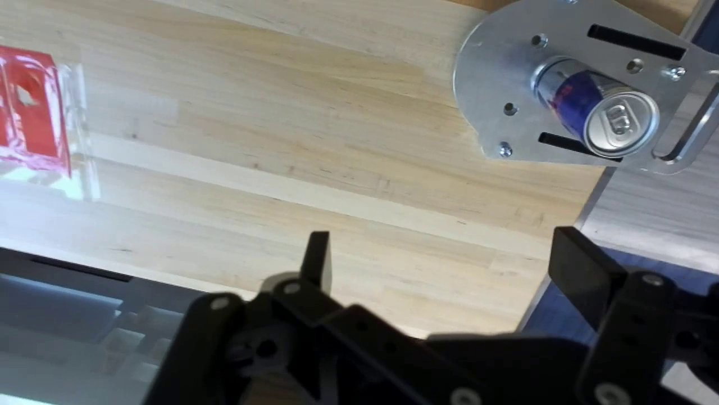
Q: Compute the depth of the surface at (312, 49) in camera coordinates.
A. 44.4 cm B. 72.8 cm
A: A
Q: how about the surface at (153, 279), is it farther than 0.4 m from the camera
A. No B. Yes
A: B
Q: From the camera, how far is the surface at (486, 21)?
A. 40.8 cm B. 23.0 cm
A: A
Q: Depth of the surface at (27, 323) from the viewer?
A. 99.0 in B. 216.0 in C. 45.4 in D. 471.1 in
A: C
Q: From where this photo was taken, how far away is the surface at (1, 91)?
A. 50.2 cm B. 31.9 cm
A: A
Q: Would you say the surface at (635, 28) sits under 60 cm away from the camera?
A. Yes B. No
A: A
